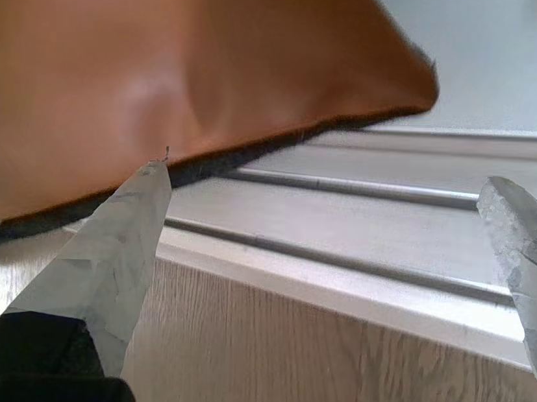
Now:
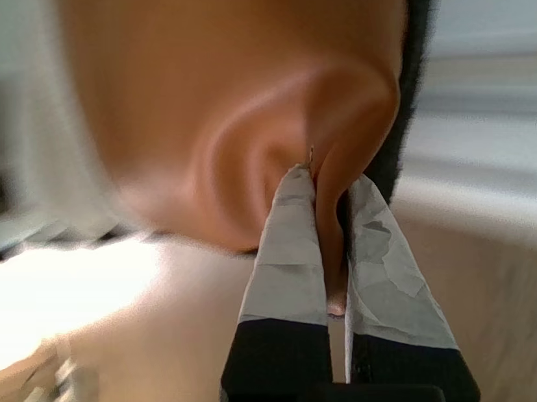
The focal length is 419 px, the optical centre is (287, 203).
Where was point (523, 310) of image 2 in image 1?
[388, 398]
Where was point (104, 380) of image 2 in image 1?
out of view
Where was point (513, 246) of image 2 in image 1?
[377, 329]
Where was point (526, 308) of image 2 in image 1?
[391, 396]
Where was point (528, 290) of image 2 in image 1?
[391, 376]
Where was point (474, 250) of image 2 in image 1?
[341, 332]
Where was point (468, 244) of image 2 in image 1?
[336, 325]
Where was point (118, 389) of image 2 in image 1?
out of view
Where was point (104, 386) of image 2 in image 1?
out of view
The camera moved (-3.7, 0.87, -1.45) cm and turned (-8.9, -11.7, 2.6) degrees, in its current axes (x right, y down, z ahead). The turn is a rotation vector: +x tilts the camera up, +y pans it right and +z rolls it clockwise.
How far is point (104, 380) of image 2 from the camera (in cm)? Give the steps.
Match in image 1: out of view, so can't triangulate
Depth ~ 106.8 cm
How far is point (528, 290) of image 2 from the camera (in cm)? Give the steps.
Match in image 1: (391, 376)
Lens distortion: small
Without the rotation = (391, 376) rotated by (8.9, 11.7, -2.6) degrees = (487, 307)
Parallax in x = 487 - 528 = -41 px
Pixels from centre = 487 - 287 = 200 px
Depth = (focal length * move right - pixels from centre * move ahead) / parallax = (419 * (-3.7) - 200 * (-1.45)) / (-41) = (-1550.3 - (-290)) / (-41) = -1260.3 / (-41) = 30.7 cm
